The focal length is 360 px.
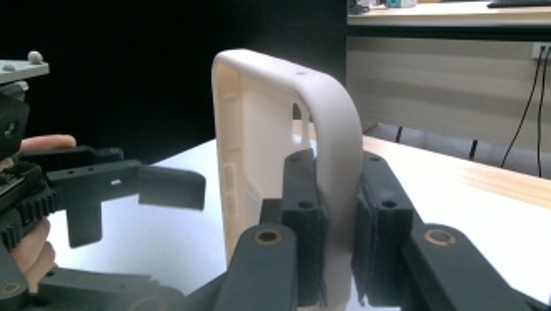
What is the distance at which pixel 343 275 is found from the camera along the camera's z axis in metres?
0.092

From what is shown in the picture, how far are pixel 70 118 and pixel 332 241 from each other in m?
1.300

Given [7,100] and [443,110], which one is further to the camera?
[443,110]

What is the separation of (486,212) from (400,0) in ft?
5.611

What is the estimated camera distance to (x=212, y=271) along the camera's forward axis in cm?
31.9

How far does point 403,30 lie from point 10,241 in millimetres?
1182

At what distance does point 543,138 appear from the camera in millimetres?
1242

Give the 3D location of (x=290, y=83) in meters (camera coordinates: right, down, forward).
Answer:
(0.004, -0.019, 0.097)

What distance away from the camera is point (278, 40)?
1491mm

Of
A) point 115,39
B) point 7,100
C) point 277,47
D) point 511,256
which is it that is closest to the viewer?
point 7,100

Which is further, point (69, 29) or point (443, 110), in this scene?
point (443, 110)

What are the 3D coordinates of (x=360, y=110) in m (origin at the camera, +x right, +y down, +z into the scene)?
(0.420, -0.221, 1.759)

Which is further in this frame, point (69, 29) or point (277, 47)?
point (277, 47)

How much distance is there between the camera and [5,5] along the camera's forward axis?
3.334 feet

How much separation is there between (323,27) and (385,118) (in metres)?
0.575

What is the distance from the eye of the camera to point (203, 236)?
0.368 m

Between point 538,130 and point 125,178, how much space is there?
1463 millimetres

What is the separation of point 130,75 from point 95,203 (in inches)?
47.03

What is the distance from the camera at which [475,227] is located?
0.322 metres

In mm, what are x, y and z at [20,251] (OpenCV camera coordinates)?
(-127, 48, 188)

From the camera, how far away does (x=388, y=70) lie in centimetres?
156.9

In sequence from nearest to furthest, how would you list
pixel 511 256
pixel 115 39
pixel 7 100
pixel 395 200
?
pixel 395 200 < pixel 7 100 < pixel 511 256 < pixel 115 39

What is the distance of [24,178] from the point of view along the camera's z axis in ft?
0.599
